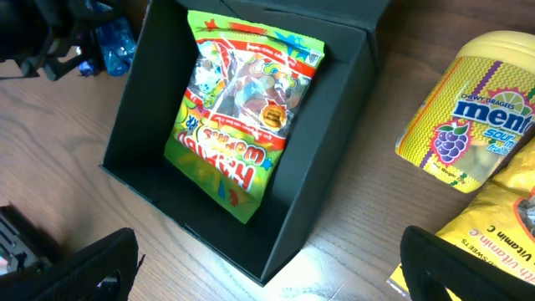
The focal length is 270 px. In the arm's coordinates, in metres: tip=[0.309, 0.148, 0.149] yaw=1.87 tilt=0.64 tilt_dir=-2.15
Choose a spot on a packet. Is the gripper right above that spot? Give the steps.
Packet: at (259, 59)
Where the gripper would land: (344, 196)
Gap right in the image ≈ -0.065 m
Gap up in the image ≈ 0.119 m
Image right, in the arm's axes = (cos(yaw), sin(yaw)) = (cos(1.87), sin(1.87)) = (-0.295, 0.956)
Image up, in the arm's axes = (-sin(yaw), cos(yaw)) = (-0.956, -0.295)
Move = gap right · image right + gap up · image up = -0.065 · (-0.295, 0.956) + 0.119 · (-0.956, -0.295) = (-0.095, -0.097) m
Target = tip + move = (0.309, 0.148) + (-0.095, -0.097) = (0.214, 0.051) m
Length of the move = √((-0.095)² + (-0.097)²) = 0.136 m
Lined up (within 0.02 m)? 0.136 ≥ 0.02, so no
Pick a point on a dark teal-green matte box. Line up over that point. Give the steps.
Dark teal-green matte box: at (259, 245)
Where the gripper would land: (344, 196)
Gap right in the image ≈ -0.065 m
Gap up in the image ≈ -0.041 m
Image right, in the arm's axes = (cos(yaw), sin(yaw)) = (cos(1.87), sin(1.87)) = (-0.295, 0.956)
Image up, in the arm's axes = (-sin(yaw), cos(yaw)) = (-0.956, -0.295)
Move = gap right · image right + gap up · image up = -0.065 · (-0.295, 0.956) + (-0.041) · (-0.956, -0.295) = (0.058, -0.050) m
Target = tip + move = (0.309, 0.148) + (0.058, -0.050) = (0.367, 0.098) m
Length of the move = √(0.058² + (-0.050)²) = 0.077 m
Lined up to begin with (within 0.02 m)? 0.077 ≥ 0.02, so no
